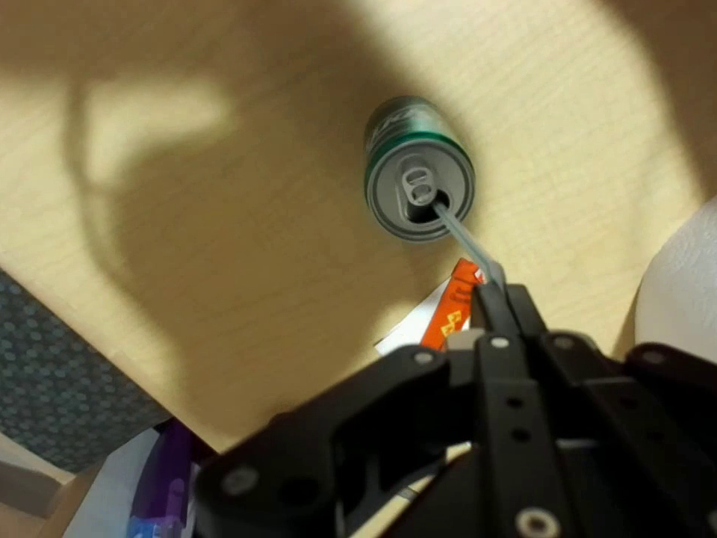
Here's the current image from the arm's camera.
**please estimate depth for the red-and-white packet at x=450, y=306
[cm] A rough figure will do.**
Approximately 41 cm.

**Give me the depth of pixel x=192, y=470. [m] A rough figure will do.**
Close to 1.28 m.

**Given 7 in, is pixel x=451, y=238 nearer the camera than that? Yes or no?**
No.

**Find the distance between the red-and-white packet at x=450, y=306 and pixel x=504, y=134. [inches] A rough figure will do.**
The distance is about 5 in.

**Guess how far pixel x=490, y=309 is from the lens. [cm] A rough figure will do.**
Approximately 15 cm.

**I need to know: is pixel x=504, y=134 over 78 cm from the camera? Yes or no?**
No.

